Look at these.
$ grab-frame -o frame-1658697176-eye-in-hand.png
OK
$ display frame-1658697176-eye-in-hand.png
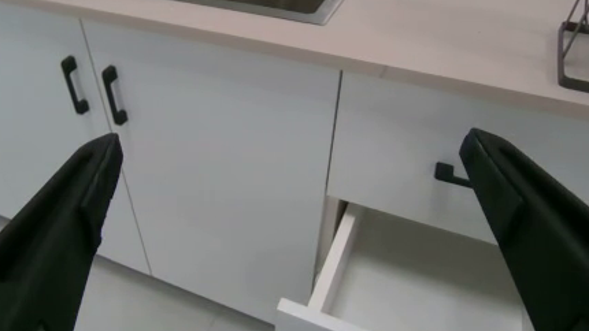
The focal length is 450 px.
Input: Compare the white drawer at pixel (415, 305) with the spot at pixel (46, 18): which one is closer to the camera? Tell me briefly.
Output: The spot at pixel (46, 18).
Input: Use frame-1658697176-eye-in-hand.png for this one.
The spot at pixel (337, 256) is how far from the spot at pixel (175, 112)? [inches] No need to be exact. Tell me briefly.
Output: Somewhere around 12 inches.
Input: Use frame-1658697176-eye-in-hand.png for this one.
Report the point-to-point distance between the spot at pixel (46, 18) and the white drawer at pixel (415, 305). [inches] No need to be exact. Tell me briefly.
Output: About 28 inches.
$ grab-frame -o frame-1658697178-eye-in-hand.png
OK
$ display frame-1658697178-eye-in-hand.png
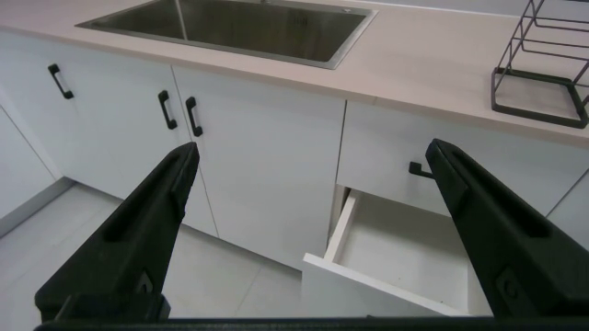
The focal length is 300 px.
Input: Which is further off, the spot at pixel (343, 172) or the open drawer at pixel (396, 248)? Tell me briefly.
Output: The more distant is the open drawer at pixel (396, 248).
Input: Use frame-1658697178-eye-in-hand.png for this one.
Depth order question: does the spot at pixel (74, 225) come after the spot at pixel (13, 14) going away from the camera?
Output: Yes
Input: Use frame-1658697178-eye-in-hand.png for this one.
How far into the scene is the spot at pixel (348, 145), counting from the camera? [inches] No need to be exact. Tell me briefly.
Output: About 22 inches from the camera.
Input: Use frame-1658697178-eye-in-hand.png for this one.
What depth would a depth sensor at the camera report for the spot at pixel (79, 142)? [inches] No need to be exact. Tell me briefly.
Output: Looks like 38 inches.
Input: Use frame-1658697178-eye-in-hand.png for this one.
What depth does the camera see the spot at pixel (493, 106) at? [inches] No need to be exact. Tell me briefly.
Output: Estimated at 17 inches.
